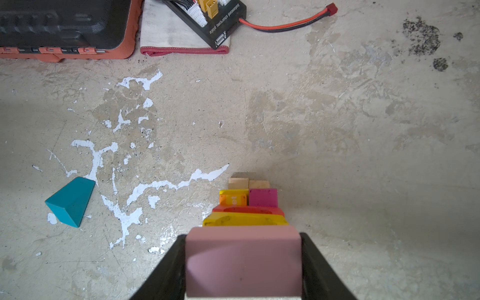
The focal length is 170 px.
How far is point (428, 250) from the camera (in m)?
0.190
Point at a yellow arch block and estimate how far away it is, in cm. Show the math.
Position in the image: (219, 219)
Endpoints: (205, 219), (285, 219)
Apparent span = 285 - 205 = 80 px
Actual span ≈ 6.0 cm
Distance = focal length * actual span / apparent span = 170 * 6.0 / 80 = 12.8 cm
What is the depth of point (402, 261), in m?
0.190
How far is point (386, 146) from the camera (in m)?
0.211
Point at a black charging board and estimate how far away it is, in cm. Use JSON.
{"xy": [222, 25], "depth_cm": 22.6}
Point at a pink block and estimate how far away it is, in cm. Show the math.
Position in the image: (240, 265)
Endpoints: (186, 261), (301, 261)
Apparent span = 301 - 186 = 115 px
Actual span ≈ 5.7 cm
Distance = focal length * actual span / apparent span = 170 * 5.7 / 115 = 8.4 cm
